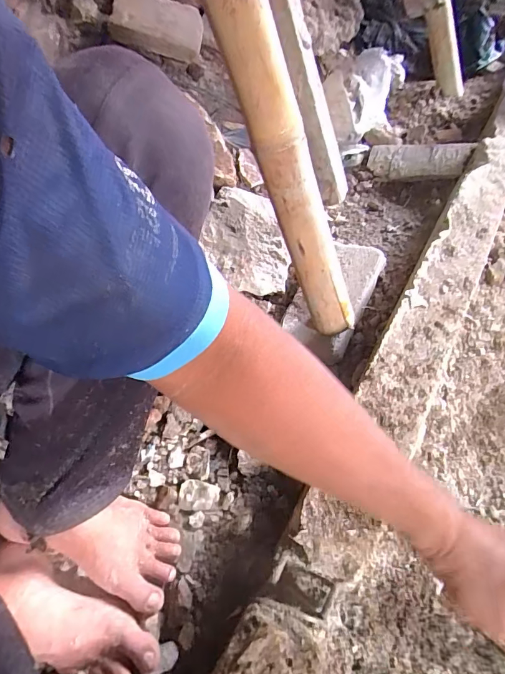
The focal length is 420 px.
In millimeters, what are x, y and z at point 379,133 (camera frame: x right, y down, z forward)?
(221, -352, 724)

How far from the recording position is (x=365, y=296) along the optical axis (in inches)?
23.67

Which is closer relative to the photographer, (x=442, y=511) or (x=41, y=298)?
(x=41, y=298)

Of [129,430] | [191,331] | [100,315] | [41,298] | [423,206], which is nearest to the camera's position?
[41,298]

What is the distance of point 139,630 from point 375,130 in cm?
79.2

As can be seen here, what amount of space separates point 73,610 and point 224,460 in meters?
0.23

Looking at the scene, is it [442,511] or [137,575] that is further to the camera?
[137,575]

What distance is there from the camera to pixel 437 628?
1.406 ft

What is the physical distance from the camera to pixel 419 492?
0.30 meters

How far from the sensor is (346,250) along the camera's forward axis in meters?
0.64

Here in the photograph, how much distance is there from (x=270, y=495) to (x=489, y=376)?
34.0cm

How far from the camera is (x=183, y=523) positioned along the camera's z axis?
20.48 inches

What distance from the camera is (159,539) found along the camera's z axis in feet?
1.62

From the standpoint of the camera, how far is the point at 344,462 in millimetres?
293

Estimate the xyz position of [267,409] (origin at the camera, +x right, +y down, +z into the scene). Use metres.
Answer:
(0.009, 0.047, 0.269)

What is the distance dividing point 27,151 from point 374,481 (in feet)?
0.92

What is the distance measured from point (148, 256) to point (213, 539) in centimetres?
43.0

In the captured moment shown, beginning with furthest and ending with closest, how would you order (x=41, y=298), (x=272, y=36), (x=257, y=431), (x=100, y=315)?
(x=272, y=36) → (x=257, y=431) → (x=100, y=315) → (x=41, y=298)

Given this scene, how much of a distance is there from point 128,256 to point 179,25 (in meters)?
0.76

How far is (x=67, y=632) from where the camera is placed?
427 millimetres

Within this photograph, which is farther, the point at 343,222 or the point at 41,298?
the point at 343,222

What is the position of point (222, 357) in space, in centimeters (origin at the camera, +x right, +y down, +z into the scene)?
(-1.8, 1.2, 25.8)

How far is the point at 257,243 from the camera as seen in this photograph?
63.5 centimetres
